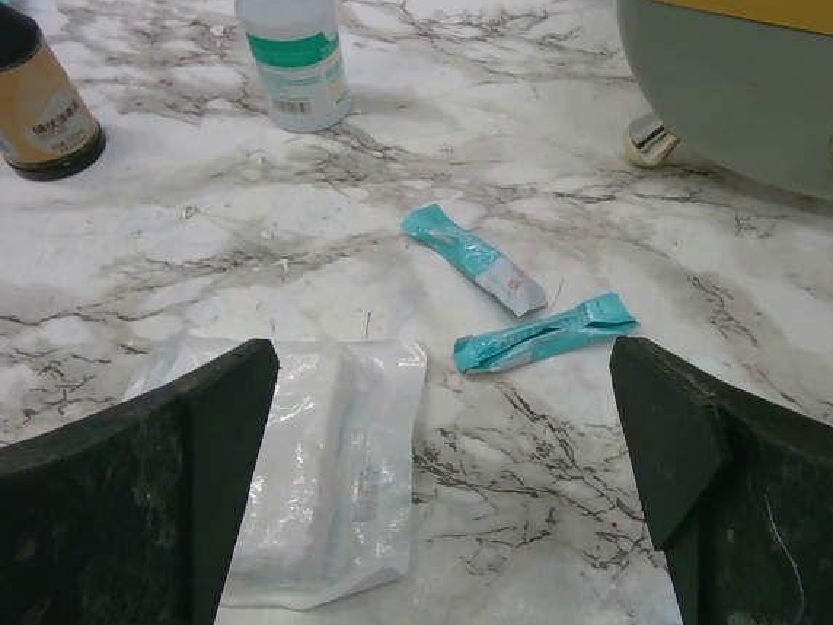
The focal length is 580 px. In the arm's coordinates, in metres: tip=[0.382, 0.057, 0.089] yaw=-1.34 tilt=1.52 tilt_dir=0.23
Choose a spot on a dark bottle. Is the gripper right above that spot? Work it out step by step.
Dark bottle: pixel (50, 133)
Going straight down, the gripper lands at: (441, 452)
Error right in the picture ≈ -0.183 m
Error up in the picture ≈ 0.139 m
Picture right, in the arm's axes = (cos(yaw), sin(yaw)) = (cos(-1.34), sin(-1.34)) = (0.229, -0.973)
Picture up, in the arm's axes = (-sin(yaw), cos(yaw)) = (0.973, 0.229)
Move = error right × picture right + error up × picture up = -0.183 × (0.229, -0.973) + 0.139 × (0.973, 0.229) = (0.093, 0.210) m
Goal = tip + move = (0.382, 0.057) + (0.093, 0.210) = (0.475, 0.267) m
Distance to move = √(0.093² + 0.210²) = 0.230 m
Lined up (within 0.02 m)? 0.230 ≥ 0.02, so no
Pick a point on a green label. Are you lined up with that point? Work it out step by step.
Green label: pixel (293, 53)
Going straight down, the gripper lands at: (441, 452)
Error right in the picture ≈ -0.072 m
Error up in the picture ≈ 0.170 m
Picture right, in the arm's axes = (cos(yaw), sin(yaw)) = (cos(-1.34), sin(-1.34)) = (0.229, -0.973)
Picture up, in the arm's axes = (-sin(yaw), cos(yaw)) = (0.973, 0.229)
Move = error right × picture right + error up × picture up = -0.072 × (0.229, -0.973) + 0.170 × (0.973, 0.229) = (0.149, 0.109) m
Goal = tip + move = (0.382, 0.057) + (0.149, 0.109) = (0.531, 0.166) m
Distance to move = √(0.149² + 0.109²) = 0.185 m
Lined up (within 0.02 m)? 0.185 ≥ 0.02, so no
